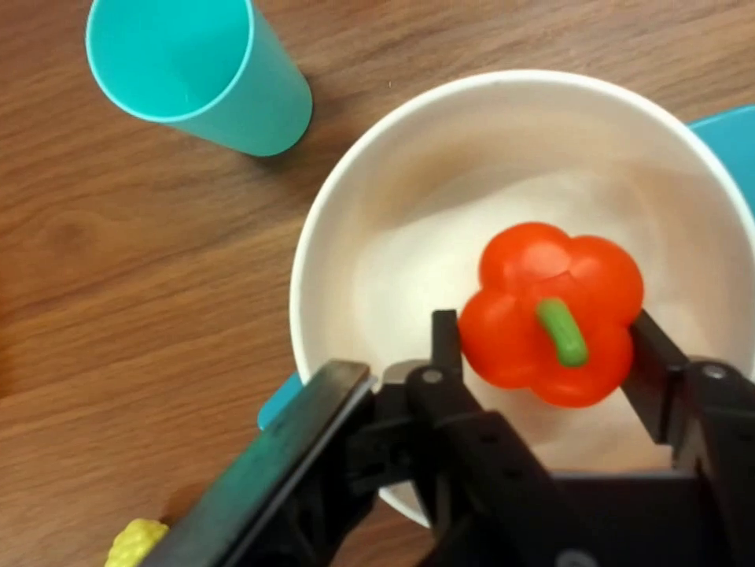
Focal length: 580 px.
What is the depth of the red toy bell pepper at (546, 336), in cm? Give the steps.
Actual size ≈ 4.3 cm
Edge pixels: (529, 391), (578, 236)
Size in pixels = √((578 - 529)² + (391 - 236)²) = 163 px
Distance from the camera = focal length × actual size / size in pixels = 580 × 4.3 / 163 = 15.3 cm
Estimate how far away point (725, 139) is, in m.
0.15
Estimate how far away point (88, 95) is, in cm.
23.8
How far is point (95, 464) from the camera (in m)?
0.24
